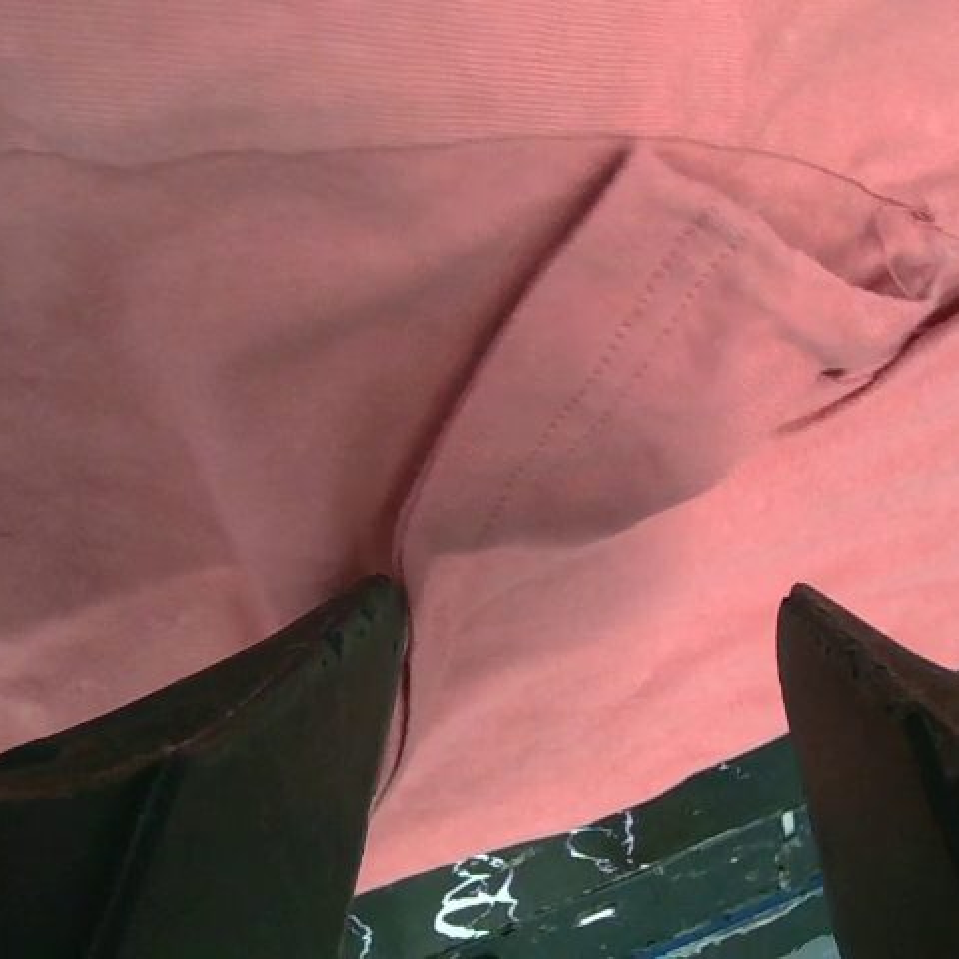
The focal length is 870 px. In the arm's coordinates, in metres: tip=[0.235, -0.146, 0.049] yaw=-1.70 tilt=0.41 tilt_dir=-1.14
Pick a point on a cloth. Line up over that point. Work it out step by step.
Cloth: at (606, 314)
Spot straight below the gripper: (561, 541)
Error right in the picture ≈ 0.010 m
Error up in the picture ≈ 0.043 m
Picture right, in the arm's axes = (cos(yaw), sin(yaw)) = (cos(-1.70), sin(-1.70)) = (-0.129, -0.992)
Picture up, in the arm's axes = (-sin(yaw), cos(yaw)) = (0.992, -0.129)
Move = error right * picture right + error up * picture up = 0.010 * (-0.129, -0.992) + 0.043 * (0.992, -0.129) = (0.041, -0.015) m
New position = tip + move = (0.235, -0.146) + (0.041, -0.015) = (0.276, -0.161) m
Length of the move = sqrt(0.041^2 + (-0.015)^2) = 0.044 m
Lined up before moving (within 0.02 m)? 0.044 >= 0.02, so no
